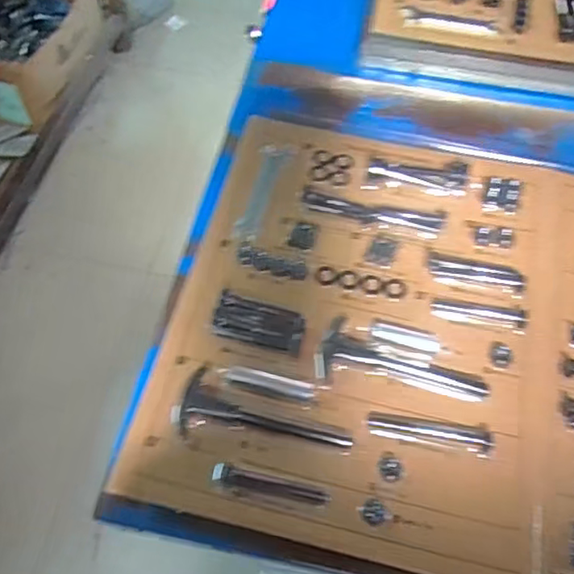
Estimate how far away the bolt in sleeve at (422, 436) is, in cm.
44.5
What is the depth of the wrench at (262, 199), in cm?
56.7
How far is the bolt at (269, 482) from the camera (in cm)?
42.4
